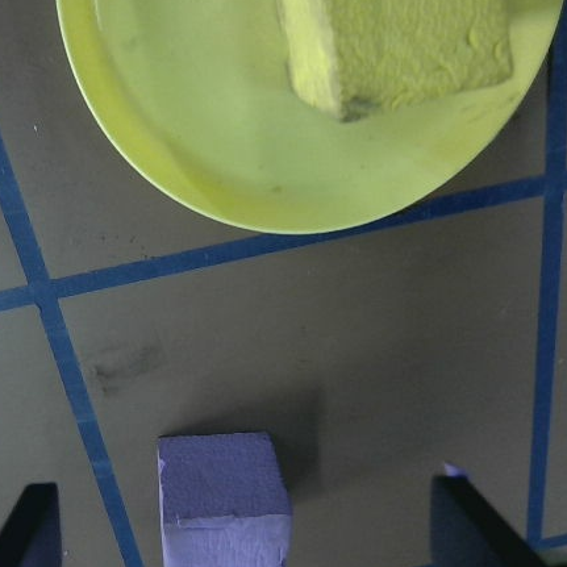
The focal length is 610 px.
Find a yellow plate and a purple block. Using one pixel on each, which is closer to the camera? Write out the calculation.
Yellow plate: pixel (175, 45), depth ≈ 23.6 cm
Purple block: pixel (225, 509), depth ≈ 26.8 cm
Depths: 23.6 < 26.8
Closer: yellow plate
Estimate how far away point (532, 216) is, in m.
0.281
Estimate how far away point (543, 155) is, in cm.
26.9
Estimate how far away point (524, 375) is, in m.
0.318
